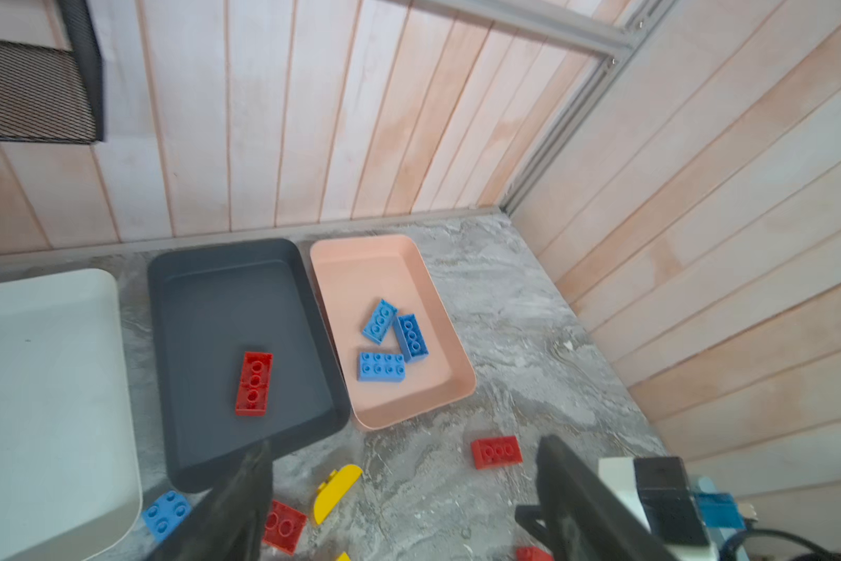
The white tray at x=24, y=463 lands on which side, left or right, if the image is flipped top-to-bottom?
left

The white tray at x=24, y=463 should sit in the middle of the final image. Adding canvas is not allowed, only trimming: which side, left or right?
right

